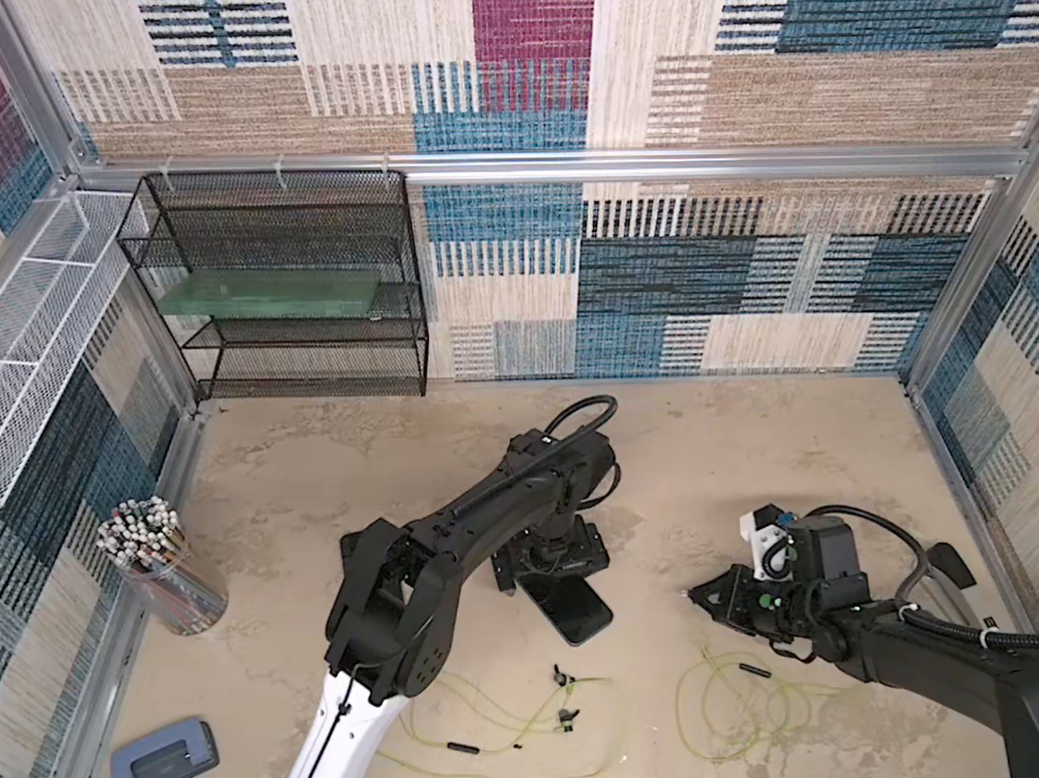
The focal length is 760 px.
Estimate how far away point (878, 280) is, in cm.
114.0
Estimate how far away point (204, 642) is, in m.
0.962
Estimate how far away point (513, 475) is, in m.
0.715
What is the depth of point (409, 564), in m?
0.649
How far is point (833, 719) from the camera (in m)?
0.886
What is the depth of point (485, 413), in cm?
121.2
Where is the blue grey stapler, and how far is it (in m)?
(180, 749), 0.848 m
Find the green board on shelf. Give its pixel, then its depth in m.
(215, 292), 0.996 m
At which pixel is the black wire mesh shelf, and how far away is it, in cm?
(290, 280), 110.2 cm
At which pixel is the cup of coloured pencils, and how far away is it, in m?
(185, 594), 0.912 m
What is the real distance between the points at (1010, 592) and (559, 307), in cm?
75.1
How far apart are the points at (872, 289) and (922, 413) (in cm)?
24.4
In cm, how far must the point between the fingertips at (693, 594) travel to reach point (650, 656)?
9.2
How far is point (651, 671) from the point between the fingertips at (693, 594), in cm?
10.7
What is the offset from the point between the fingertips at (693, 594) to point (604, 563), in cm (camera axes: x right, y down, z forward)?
-10.9, -3.7, 0.7
